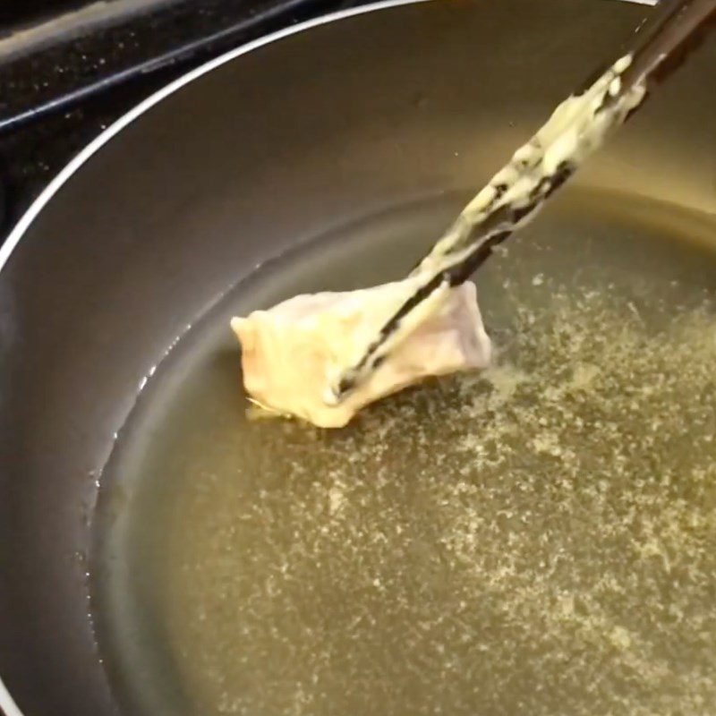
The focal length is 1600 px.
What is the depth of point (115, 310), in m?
0.482
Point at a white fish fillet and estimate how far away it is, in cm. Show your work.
Location: (342, 337)
Endpoints: (242, 366), (483, 327)
Size in pixels = √((483 − 242)² + (366 − 327)²) = 244 px
Real size ≈ 7.0 cm
Depth = focal length × real size ÷ size in pixels = 1600 × 7.0 ÷ 244 = 45.9 cm
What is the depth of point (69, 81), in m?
0.501
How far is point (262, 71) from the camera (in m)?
0.491
